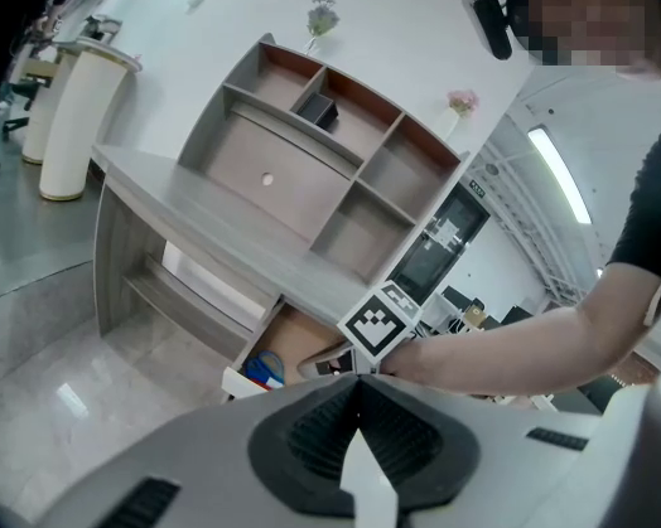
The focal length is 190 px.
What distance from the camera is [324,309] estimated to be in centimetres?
28.1

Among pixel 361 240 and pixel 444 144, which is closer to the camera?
pixel 444 144

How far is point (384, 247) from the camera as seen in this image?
0.600m

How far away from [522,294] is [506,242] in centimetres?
122.0

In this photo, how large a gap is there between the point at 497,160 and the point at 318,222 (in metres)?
2.234

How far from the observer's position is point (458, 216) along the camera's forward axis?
2.661 meters

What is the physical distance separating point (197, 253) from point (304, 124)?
401 mm

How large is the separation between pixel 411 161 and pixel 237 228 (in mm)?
517

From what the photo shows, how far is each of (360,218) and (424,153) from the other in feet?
0.943

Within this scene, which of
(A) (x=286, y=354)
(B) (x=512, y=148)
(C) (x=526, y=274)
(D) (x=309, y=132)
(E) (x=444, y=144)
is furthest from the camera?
(C) (x=526, y=274)

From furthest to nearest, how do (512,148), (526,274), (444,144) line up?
(526,274), (512,148), (444,144)

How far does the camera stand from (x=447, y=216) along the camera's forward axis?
269.8 cm

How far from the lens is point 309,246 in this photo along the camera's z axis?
515 mm

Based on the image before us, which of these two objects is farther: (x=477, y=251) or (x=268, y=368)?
(x=477, y=251)

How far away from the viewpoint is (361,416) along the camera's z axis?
92 millimetres

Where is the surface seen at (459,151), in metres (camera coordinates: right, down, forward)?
(0.416, -0.389, 0.510)

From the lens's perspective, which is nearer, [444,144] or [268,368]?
[268,368]

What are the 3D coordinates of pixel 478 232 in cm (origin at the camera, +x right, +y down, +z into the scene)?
(237.2, -56.8, 255.8)

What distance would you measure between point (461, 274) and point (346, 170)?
309.0 cm

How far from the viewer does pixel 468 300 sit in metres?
2.088

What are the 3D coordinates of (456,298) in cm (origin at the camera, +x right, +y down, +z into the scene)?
(179.0, 46.6, 235.2)

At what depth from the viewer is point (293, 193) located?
0.594 m

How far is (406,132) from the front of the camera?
47.1 cm
